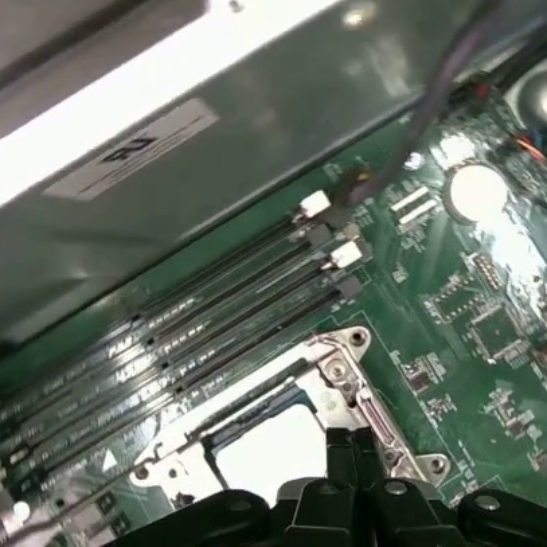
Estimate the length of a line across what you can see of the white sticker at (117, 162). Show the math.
Actual size ≈ 3.1 cm
Endpoints: (62, 197), (207, 107)
Size in pixels = √((207 − 62)² + (197 − 107)²) = 171 px
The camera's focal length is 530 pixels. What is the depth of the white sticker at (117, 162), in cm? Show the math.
Distance = focal length × actual size / size in pixels = 530 × 3.1 / 171 = 9.6 cm
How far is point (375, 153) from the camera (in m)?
0.202
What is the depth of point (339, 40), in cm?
10.0
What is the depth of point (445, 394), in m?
0.198
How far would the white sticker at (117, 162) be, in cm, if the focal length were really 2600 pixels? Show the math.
Distance = focal length × actual size / size in pixels = 2600 × 3.1 / 171 = 47.1 cm
